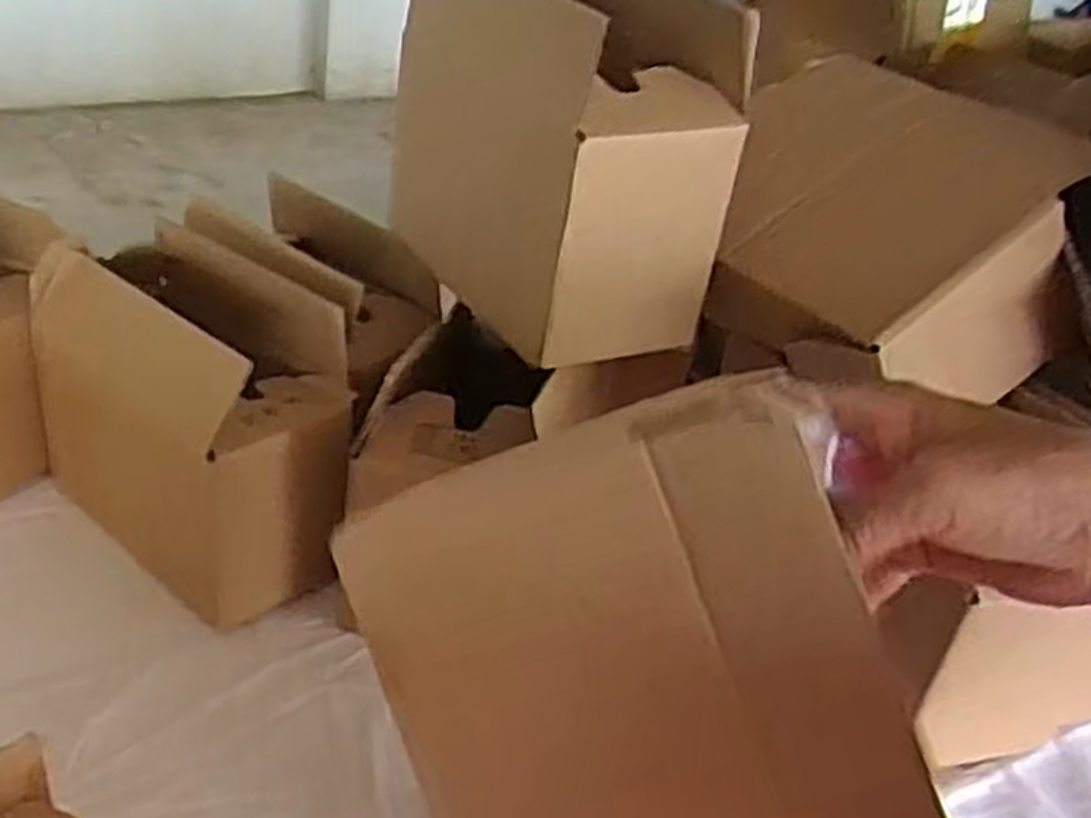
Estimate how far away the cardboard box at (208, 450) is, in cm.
59.2
